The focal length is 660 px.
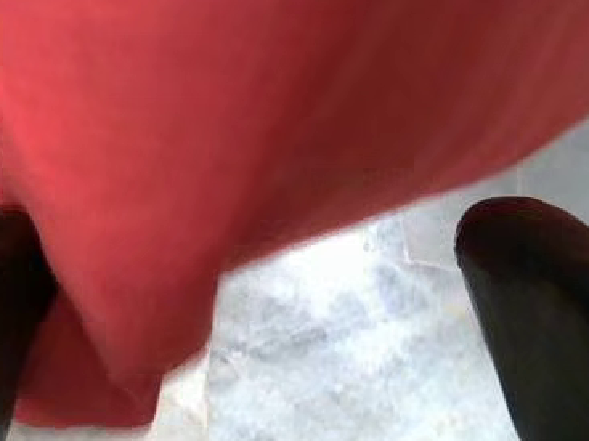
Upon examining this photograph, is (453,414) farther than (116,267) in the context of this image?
Yes

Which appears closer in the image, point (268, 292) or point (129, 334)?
point (129, 334)

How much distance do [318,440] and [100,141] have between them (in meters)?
0.621

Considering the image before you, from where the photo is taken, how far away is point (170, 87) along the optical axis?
6.1 centimetres

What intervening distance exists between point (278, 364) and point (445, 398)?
6.23 inches

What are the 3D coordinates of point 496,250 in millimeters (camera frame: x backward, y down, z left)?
(-91, 4, -27)

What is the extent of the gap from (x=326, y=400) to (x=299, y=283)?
0.378 ft

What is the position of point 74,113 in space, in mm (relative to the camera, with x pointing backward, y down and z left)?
(-66, -11, 23)

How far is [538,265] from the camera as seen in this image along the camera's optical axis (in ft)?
0.277

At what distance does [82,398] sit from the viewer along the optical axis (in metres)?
0.080

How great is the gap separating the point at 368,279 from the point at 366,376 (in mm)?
91

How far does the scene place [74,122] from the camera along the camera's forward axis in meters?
0.066

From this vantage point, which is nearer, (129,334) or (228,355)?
(129,334)

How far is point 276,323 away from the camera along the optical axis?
0.658 m

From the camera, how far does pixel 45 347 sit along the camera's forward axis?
0.254 feet

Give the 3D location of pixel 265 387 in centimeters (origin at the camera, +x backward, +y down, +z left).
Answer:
(-65.7, 16.6, 3.0)

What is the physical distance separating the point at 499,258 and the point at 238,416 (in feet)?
1.991

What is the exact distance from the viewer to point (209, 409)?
66.7 centimetres

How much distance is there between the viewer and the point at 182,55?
0.060m

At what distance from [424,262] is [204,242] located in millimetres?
584

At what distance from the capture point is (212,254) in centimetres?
6.7
